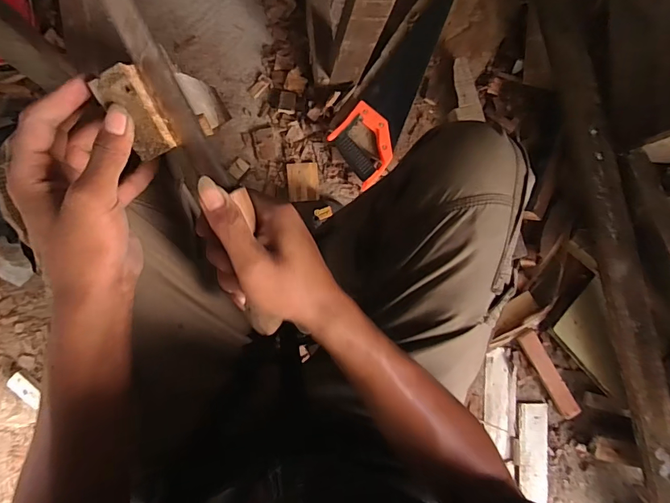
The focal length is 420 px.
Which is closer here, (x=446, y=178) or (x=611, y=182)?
(x=446, y=178)

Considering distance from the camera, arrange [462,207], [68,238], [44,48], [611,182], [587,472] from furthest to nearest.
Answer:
[587,472] > [611,182] > [44,48] > [462,207] > [68,238]

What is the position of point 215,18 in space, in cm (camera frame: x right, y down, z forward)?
(-23.2, -45.2, 80.7)

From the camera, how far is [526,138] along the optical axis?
863mm

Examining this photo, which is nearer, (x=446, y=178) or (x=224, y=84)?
(x=446, y=178)

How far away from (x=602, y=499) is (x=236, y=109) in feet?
3.567

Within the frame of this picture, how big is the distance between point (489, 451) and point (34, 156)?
0.430 m

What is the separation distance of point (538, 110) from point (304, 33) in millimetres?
492

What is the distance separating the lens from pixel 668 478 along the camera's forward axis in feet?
2.543

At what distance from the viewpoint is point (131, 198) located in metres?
0.324

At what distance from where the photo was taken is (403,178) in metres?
0.440

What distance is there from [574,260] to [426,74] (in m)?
0.477

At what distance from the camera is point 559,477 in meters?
0.850

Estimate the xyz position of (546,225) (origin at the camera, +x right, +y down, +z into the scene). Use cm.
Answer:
(42.4, -5.2, 83.5)

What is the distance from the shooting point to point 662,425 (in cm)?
77.1

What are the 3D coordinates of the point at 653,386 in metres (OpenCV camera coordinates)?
(0.586, 0.249, 0.766)

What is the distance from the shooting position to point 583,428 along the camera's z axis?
0.842 m

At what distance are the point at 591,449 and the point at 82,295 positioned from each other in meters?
0.964

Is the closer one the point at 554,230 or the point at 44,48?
the point at 44,48

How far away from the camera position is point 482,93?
2.810ft

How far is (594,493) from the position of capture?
85.8 centimetres

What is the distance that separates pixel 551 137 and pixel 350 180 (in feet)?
1.324

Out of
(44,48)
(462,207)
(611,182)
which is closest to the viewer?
(462,207)
